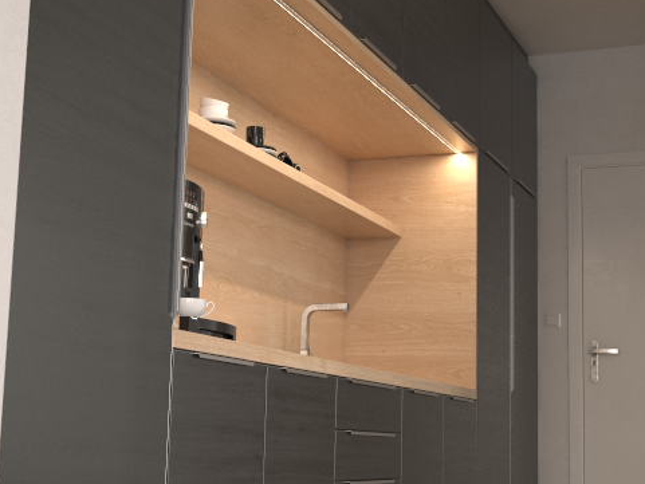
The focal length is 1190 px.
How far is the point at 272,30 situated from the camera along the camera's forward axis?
3.72 meters

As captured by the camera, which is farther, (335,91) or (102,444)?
(335,91)

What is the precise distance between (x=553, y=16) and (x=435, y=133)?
4.43 ft

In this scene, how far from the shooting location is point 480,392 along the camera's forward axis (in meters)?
5.09

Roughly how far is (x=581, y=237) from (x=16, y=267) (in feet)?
14.7

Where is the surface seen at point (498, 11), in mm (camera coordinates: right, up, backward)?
(850, 1118, -5813)

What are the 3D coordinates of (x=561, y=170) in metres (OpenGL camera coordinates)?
(1.25, 0.37, -6.30)

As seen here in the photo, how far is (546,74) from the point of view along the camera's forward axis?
6.41 meters

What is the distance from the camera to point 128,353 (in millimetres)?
2464

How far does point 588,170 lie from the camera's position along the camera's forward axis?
6241 millimetres

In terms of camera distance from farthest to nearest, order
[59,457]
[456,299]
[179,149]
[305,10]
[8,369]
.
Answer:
[456,299] → [305,10] → [179,149] → [59,457] → [8,369]

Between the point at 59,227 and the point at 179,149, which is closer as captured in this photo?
the point at 59,227

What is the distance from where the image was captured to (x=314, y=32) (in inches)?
147

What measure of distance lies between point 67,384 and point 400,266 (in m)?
3.10

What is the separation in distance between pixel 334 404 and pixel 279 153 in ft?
4.73

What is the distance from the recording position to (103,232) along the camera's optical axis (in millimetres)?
2397

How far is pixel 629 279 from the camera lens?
6069 millimetres

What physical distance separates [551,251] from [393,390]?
245cm

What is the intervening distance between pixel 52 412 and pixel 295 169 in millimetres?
2095

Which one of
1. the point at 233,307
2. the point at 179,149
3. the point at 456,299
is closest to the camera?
the point at 179,149

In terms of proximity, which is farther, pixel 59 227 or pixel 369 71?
pixel 369 71

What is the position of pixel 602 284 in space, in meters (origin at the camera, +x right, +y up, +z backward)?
(1.42, -0.22, -6.11)

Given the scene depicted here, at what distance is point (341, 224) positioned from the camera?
4995 mm
